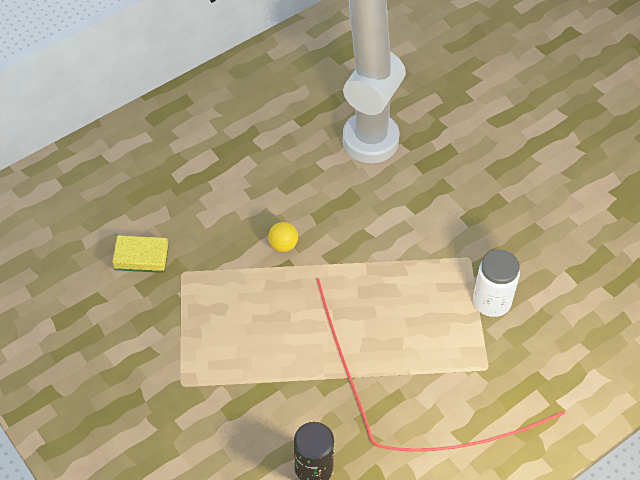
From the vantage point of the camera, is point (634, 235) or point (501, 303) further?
point (634, 235)

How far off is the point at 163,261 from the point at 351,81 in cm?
49.1

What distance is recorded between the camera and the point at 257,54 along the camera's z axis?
2.565 metres

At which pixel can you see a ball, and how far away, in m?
(283, 236), 2.233 m

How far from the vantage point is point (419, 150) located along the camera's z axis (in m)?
2.419

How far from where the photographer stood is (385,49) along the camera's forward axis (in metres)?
2.182

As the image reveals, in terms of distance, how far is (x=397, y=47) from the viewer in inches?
101.55

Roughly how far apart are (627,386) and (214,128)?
3.188 ft

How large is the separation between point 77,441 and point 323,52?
1.012 metres

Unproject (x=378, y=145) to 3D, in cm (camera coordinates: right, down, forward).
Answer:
(11.8, -19.0, 238.1)

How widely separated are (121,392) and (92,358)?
0.090m

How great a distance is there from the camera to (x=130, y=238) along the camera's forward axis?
7.406ft

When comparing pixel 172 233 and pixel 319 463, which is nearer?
pixel 319 463

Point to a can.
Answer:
[313,452]

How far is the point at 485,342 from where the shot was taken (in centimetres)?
216.8

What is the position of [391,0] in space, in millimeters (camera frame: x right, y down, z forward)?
(161, -539, 2660)

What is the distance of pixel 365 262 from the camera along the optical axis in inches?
89.15

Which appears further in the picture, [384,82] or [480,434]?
[384,82]

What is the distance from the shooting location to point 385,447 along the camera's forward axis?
6.706ft
